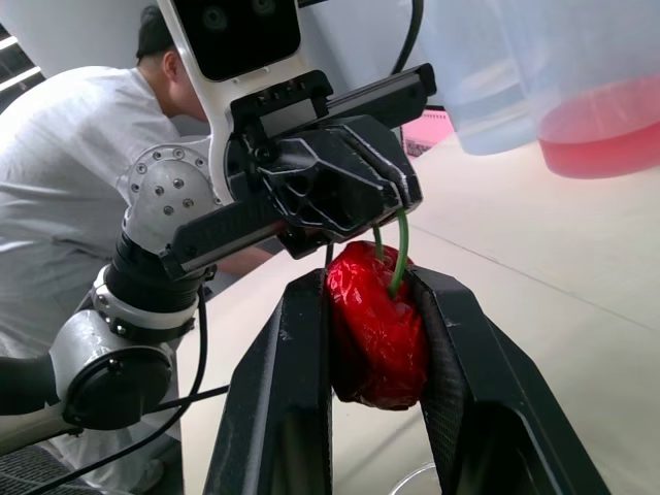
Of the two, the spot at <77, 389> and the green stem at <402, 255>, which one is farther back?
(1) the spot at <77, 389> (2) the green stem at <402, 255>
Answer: (1) the spot at <77, 389>
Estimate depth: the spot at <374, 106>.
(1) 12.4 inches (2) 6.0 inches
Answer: (2) 6.0 inches
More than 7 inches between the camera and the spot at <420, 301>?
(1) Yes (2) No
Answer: (2) No
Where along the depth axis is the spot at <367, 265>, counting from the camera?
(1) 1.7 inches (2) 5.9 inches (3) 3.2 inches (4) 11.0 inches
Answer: (3) 3.2 inches
